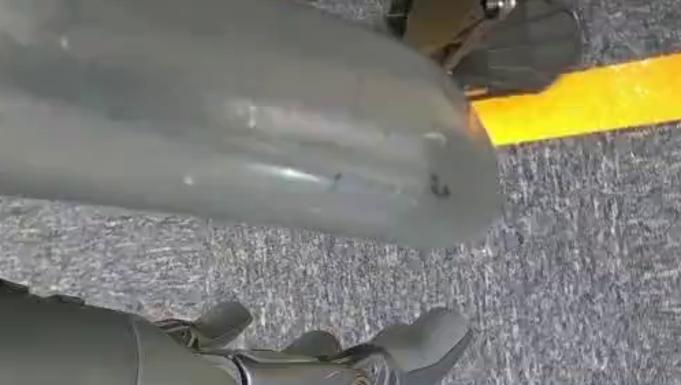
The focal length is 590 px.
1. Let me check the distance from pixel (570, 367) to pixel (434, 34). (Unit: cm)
roughly 36.5 cm
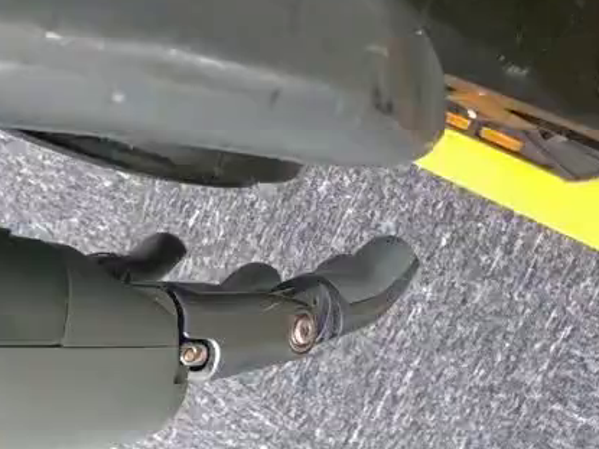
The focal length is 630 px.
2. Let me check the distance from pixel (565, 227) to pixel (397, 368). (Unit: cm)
roughly 21.0 cm
